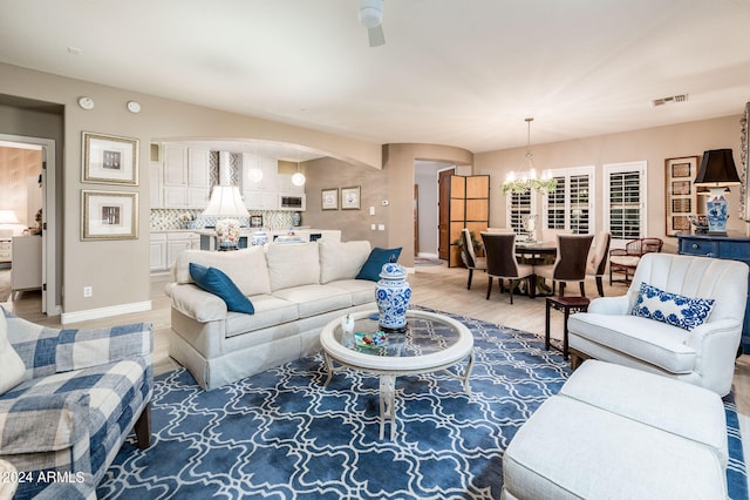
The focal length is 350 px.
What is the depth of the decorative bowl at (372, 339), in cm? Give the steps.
Edge pixels: (354, 341), (387, 338)
Actual size ≈ 20.9 cm
Apparent size = √((387 - 354)² + (341 - 338)²) = 33 px
Depth = focal length · actual size / apparent size = 350 · 20.9 / 33 = 221.7 cm
